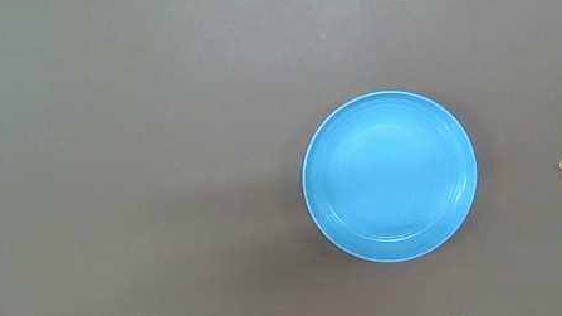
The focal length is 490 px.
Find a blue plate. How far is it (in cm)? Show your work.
Location: (390, 173)
Opposite edges: (303, 176), (475, 176)
Apparent size = 475 - 303 = 172 px
True size ~ 19.5 cm
Distance from the camera = focal length * true size / apparent size = 490 * 19.5 / 172 = 55.6 cm
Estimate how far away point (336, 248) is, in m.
0.586
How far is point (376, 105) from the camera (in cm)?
55.0
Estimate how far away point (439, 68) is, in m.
0.557
